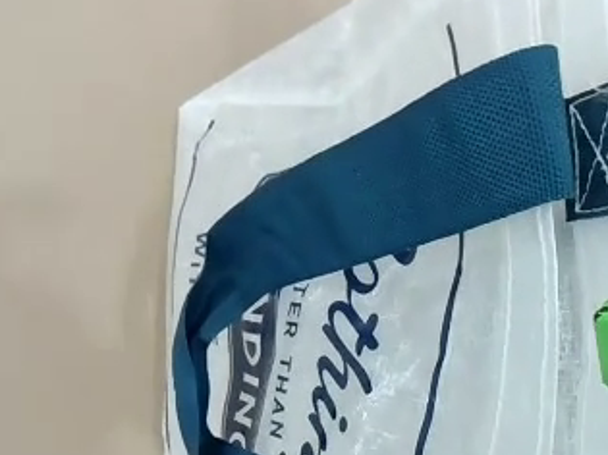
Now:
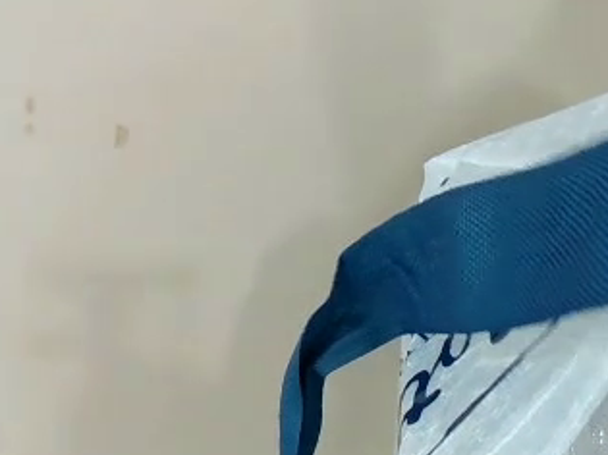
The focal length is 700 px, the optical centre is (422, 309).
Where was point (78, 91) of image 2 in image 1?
out of view
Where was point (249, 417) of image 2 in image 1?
[25, 403]
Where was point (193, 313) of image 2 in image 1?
out of view
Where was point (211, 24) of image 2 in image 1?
out of view
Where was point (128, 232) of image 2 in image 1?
out of view
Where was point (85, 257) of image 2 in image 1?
out of view
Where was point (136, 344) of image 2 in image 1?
out of view
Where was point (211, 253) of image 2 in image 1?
out of view
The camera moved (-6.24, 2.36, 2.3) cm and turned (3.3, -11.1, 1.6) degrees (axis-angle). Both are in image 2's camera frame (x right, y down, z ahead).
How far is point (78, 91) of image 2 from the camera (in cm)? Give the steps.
Same point in image 1: out of view, so can't triangulate
Depth ~ 34.4 cm
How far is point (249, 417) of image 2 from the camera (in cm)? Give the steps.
Same point in image 1: (25, 403)
Lens distortion: too large to triangulate
Depth ~ 37.3 cm
